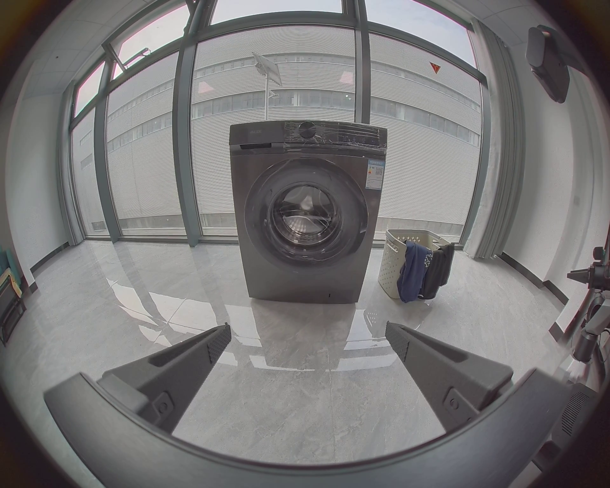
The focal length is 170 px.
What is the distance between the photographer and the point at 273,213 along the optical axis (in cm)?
64.9

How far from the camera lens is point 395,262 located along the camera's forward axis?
0.816m

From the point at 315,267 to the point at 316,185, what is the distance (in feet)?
1.169

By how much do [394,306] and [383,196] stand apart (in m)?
0.966

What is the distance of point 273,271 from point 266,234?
0.186 meters

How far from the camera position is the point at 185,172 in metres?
1.175

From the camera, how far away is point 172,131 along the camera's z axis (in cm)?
105.0

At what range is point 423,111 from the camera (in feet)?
3.296

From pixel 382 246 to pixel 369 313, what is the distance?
867 millimetres

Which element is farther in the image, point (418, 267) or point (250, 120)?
point (250, 120)

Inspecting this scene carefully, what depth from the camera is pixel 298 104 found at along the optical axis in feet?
3.382

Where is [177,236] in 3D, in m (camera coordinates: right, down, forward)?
(-1.360, -0.080, 1.496)

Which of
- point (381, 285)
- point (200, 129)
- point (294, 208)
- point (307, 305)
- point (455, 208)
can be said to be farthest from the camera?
point (455, 208)

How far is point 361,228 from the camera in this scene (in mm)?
655

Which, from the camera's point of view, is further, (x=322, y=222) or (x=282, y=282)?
(x=282, y=282)

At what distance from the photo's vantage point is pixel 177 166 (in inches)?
43.10

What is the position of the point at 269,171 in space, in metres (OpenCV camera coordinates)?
(-0.130, -0.266, 0.576)

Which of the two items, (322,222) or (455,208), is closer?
(322,222)

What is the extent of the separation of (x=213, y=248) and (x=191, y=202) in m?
0.482

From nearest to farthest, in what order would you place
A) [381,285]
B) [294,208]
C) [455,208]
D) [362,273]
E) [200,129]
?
[294,208]
[362,273]
[381,285]
[200,129]
[455,208]

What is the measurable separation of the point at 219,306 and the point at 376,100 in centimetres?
184.2

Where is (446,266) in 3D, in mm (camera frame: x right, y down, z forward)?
(798, 130, 750)

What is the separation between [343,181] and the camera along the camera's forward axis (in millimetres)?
582
